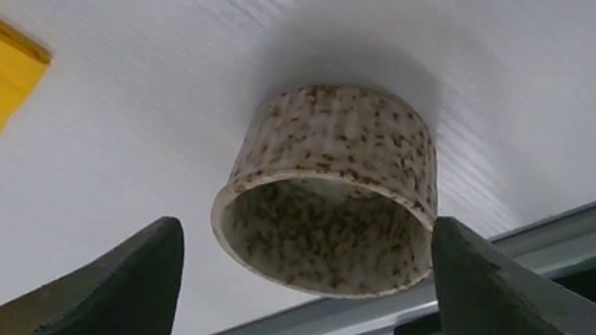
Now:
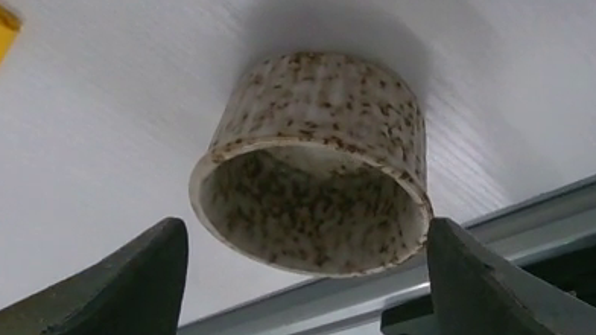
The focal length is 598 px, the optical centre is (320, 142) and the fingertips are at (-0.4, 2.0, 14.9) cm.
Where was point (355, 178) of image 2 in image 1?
[368, 202]
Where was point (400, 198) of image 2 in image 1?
[412, 223]
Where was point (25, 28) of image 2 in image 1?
[54, 61]
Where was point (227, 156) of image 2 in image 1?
[248, 186]
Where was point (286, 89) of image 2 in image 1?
[303, 121]
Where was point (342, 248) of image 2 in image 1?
[356, 270]
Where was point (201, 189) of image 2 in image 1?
[222, 216]
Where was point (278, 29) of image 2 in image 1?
[296, 63]
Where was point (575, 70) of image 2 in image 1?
[578, 101]
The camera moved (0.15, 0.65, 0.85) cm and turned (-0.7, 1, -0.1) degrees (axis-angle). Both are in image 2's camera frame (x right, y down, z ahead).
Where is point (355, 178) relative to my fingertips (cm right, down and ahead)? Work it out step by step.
In image 1: (368, 202)
Lens distortion: small
With the camera's turn undone = (368, 202) rotated by (0.7, -1, 0.1) degrees = (357, 195)
Disparity in y = 195 − 178 = 17 px
Pixels from centre = 195 − 142 = 53 px
Depth = (focal length × move down − pixels from centre × move ahead) / disparity = (598 × 0.65 − 53 × 0.85) / 17 = (388.7 − 45.05) / 17 = 343.65 / 17 = 20.2 cm
Right of the camera = (x − centre x) × depth / focal length = (355 − 320) × 20.2 / 598 = 1.2 cm
Down from the camera = (y − centre y) × depth / focal length = (178 − 142) × 20.2 / 598 = 1.2 cm
From the fingertips = (right, down, depth) − fingertips = (1.2, 1.2, 20.2) − (-0.4, 2.0, 14.9) = (1.6, -0.8, 5.3) cm
Is that point where the fingertips would close? no
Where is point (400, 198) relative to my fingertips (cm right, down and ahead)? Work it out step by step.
In image 1: (412, 223)
Lens distortion: small
With the camera's turn undone = (412, 223) rotated by (0.7, -1, 0.1) degrees = (401, 216)
Disparity in y = 216 − 198 = 18 px
Pixels from centre = 216 − 142 = 74 px
Depth = (focal length × move down − pixels from centre × move ahead) / disparity = (598 × 0.65 − 74 × 0.85) / 18 = (388.7 − 62.9) / 18 = 325.8 / 18 = 18.1 cm
Right of the camera = (x − centre x) × depth / focal length = (400 − 320) × 18.1 / 598 = 2.4 cm
Down from the camera = (y − centre y) × depth / focal length = (198 − 142) × 18.1 / 598 = 1.7 cm
From the fingertips = (right, down, depth) − fingertips = (2.4, 1.7, 18.1) − (-0.4, 2.0, 14.9) = (2.8, -0.3, 3.2) cm
Is that point where the fingertips would close? no
